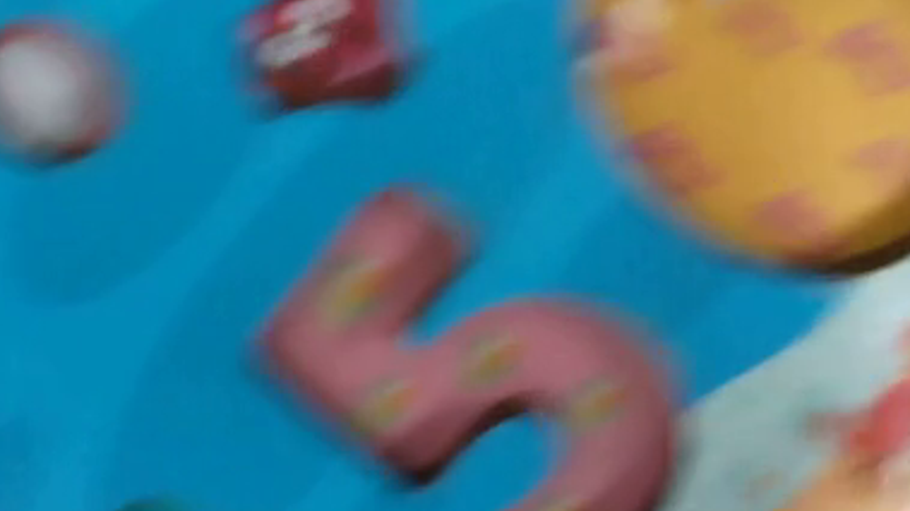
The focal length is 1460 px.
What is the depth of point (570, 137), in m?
0.118
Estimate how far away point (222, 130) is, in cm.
11.8
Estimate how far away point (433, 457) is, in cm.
12.8
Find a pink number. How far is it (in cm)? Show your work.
Location: (546, 356)
Opposite edges: (410, 479), (552, 301)
Size in the image = sqrt((552 - 410)^2 + (479 - 301)^2) = 228 px
Actual size ≈ 2.0 cm
Distance from the camera = focal length * actual size / size in the image = 1460 * 2.0 / 228 = 12.8 cm
